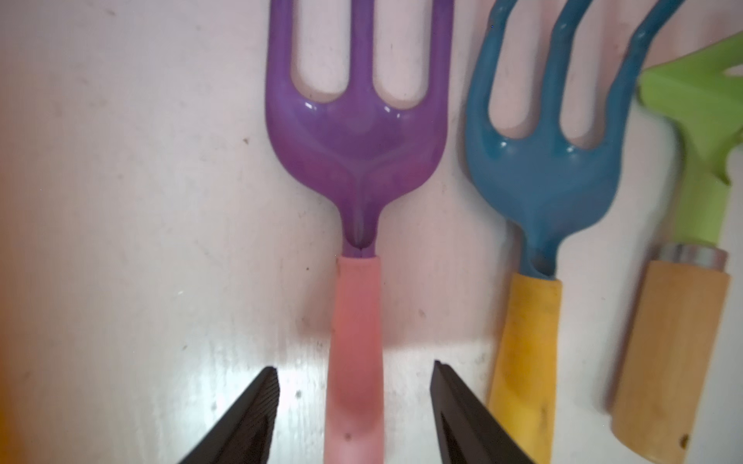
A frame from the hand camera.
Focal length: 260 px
Prompt: To put the dark blue rake at pixel column 538, row 173 on the opposite side of the pink handle at pixel column 357, row 340 in the camera's view, should it be moved left or right?
Response: Left

Prompt: Excluding the object nearer the right edge of the view, which one remains, the pink handle at pixel column 357, row 340 or the dark blue rake at pixel column 538, row 173?
Response: The pink handle

